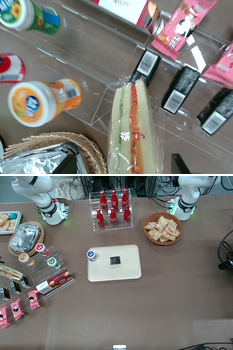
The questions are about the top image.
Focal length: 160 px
Measured from the camera, the farther of the flat wicker basket at (90, 158) and the red-labelled cup at (10, 69) is the flat wicker basket.
